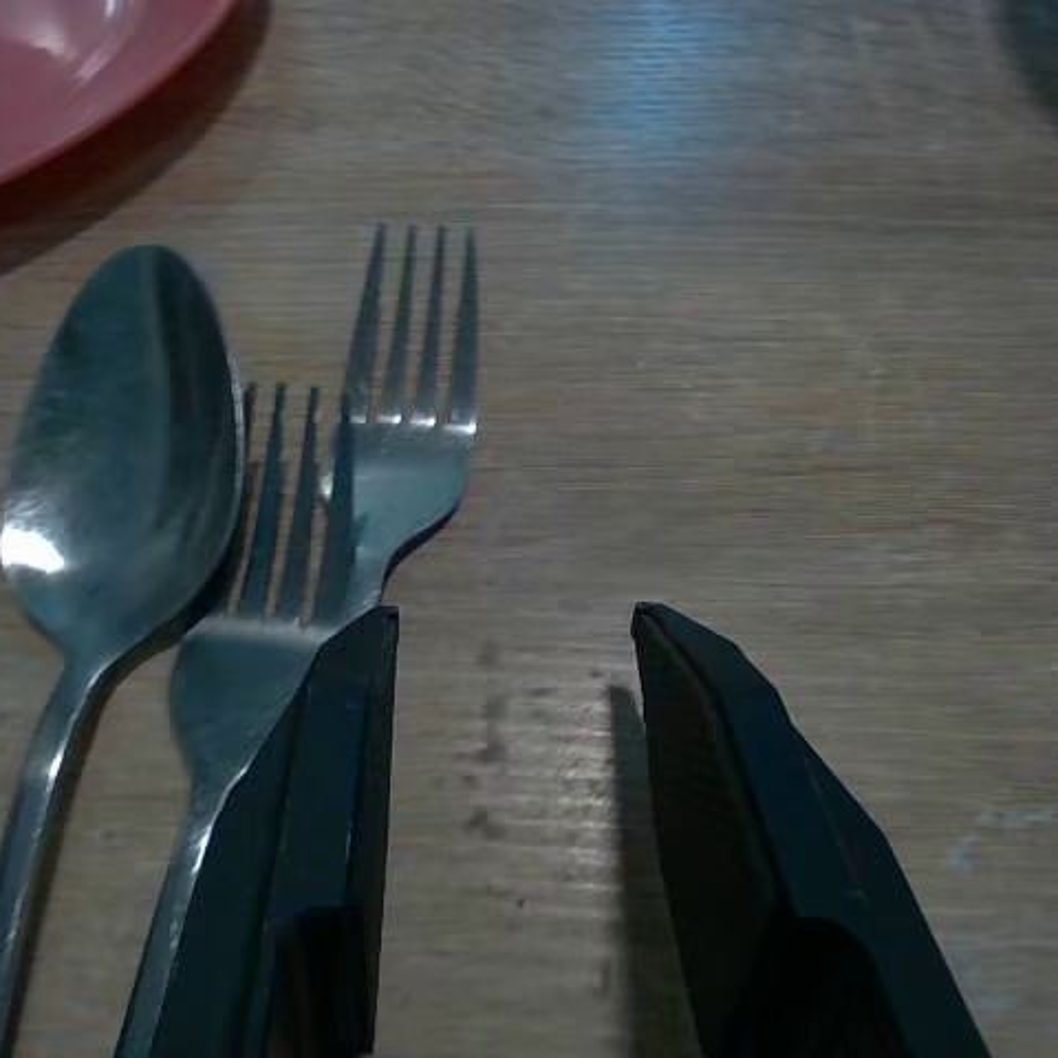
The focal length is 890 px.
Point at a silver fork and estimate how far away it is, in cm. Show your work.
Location: (243, 666)
Edge pixels: (135, 981), (344, 414)
Size in pixels = sqrt((344 - 135)^2 + (981 - 414)^2) = 604 px
Physical size: about 8.2 cm
Depth = focal length * physical size / size in pixels = 890 * 8.2 / 604 = 12.1 cm
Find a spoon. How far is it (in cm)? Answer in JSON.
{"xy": [120, 512], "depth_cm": 12.7}
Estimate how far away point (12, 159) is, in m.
0.157
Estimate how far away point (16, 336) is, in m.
0.155
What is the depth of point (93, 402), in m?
0.136
